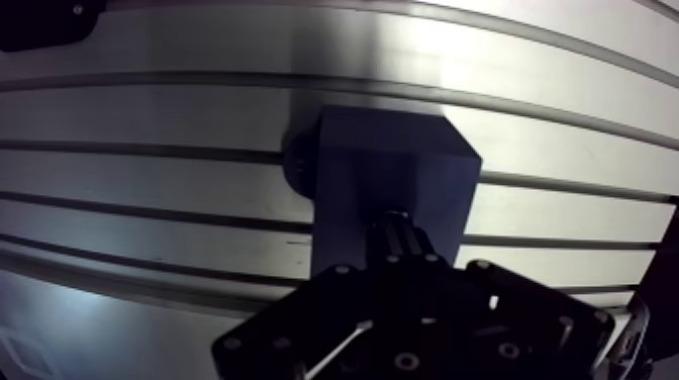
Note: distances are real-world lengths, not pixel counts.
Query: distance the point at (x=643, y=125) and the point at (x=294, y=256)
Result: The distance is about 28.7 centimeters.
Query: Find the depth of the point at (x=643, y=125).
Result: Close to 21.7 centimeters.
Query: How far does the camera sit from the point at (x=194, y=218)?
Result: Roughly 27.0 centimeters from the viewpoint.
Query: Estimate the camera's range to the point at (x=43, y=324).
Result: The depth is 32.1 centimeters.
Query: Camera-to-point at (x=38, y=150) range?
Result: About 24.5 centimeters.
Query: Find the distance between the point at (x=108, y=158) and the camera.
Result: Roughly 24.6 centimeters.
